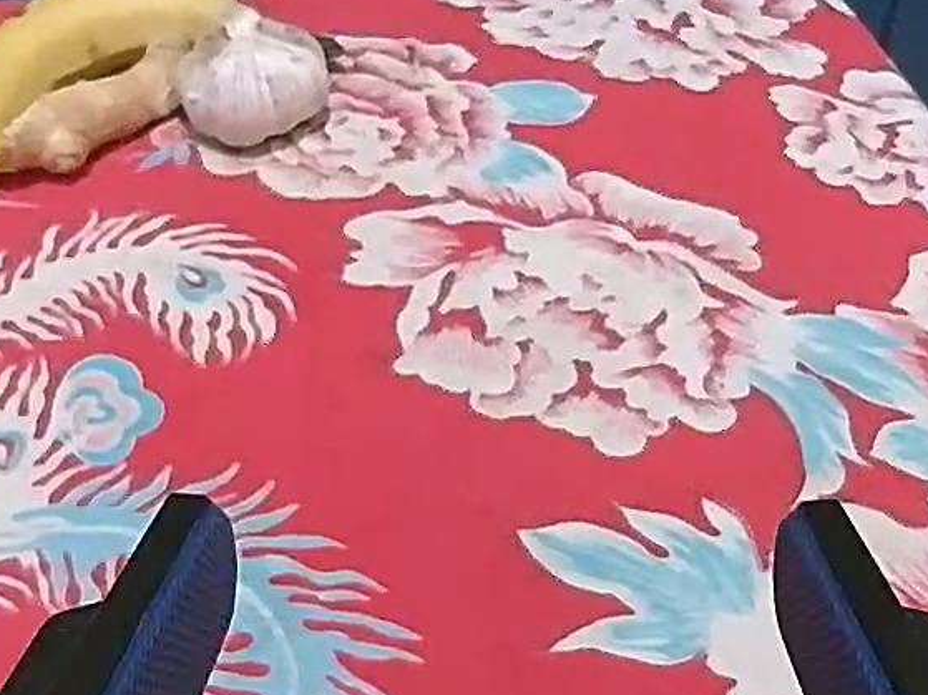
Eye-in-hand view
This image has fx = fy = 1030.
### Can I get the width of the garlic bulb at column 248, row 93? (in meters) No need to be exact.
about 0.05 m

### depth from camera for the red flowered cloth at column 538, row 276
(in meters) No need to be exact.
about 0.32 m

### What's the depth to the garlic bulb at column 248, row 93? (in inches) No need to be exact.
about 13 in

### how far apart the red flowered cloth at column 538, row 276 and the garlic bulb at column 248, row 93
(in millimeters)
about 118 mm

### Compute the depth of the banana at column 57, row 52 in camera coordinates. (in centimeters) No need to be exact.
about 36 cm

